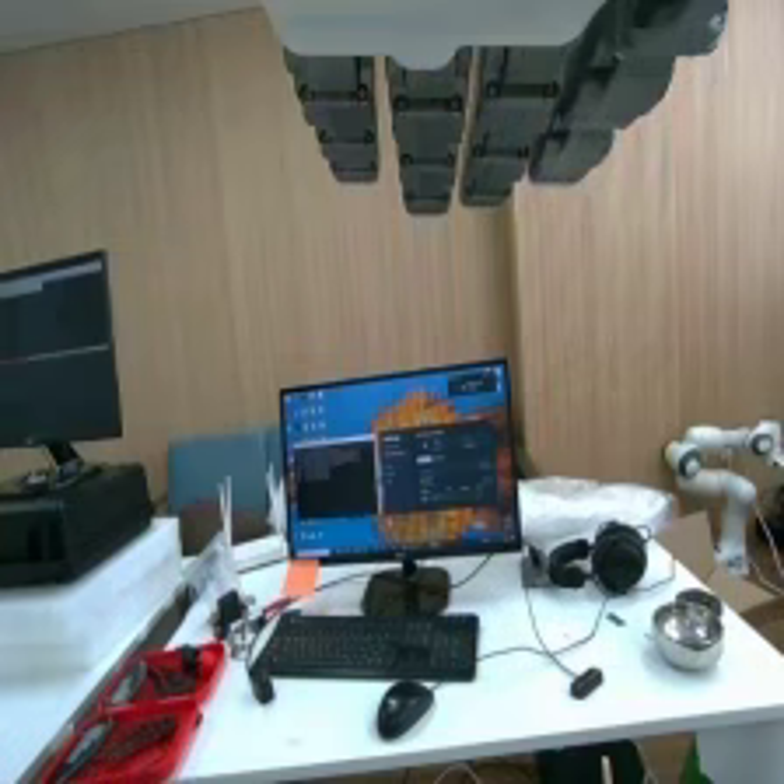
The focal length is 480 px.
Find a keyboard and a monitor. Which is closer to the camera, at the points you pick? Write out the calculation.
Keyboard: at (439, 649), depth ≈ 92.7 cm
Monitor: at (411, 470), depth ≈ 111.0 cm
Comparison: 92.7 < 111.0
Answer: keyboard
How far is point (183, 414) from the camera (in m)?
2.89
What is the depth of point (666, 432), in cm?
261.5
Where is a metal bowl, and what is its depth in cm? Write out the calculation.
Position in the image: (687, 635)
Edge pixels: (656, 637), (722, 637)
Span in pixels = 722 − 656 = 66 px
Physical span ≈ 10.8 cm
Depth = focal length × physical span ÷ span in pixels = 480 × 10.8 ÷ 66 = 78.5 cm
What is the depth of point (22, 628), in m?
1.02
